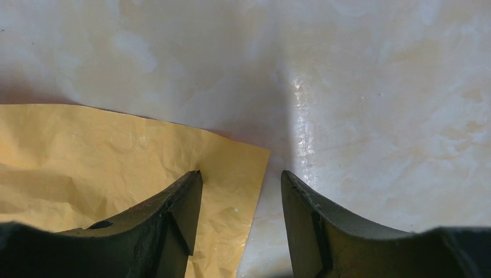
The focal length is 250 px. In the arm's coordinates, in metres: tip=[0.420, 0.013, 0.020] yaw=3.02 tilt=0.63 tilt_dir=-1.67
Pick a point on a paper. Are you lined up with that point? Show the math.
Paper: at (89, 158)
Where the gripper would land, going straight down: (239, 174)
Gap right in the image ≈ -0.089 m
Gap up in the image ≈ 0.009 m
Image right, in the arm's axes = (cos(yaw), sin(yaw)) = (cos(3.02), sin(3.02)) = (-0.993, 0.121)
Image up, in the arm's axes = (-sin(yaw), cos(yaw)) = (-0.121, -0.993)
Move = gap right · image right + gap up · image up = -0.089 · (-0.993, 0.121) + 0.009 · (-0.121, -0.993) = (0.087, -0.020) m
Target = tip + move = (0.420, 0.013) + (0.087, -0.020) = (0.507, -0.007) m
Length of the move = √(0.087² + (-0.020)²) = 0.089 m
Lined up (within 0.02 m)? 0.089 ≥ 0.02, so no
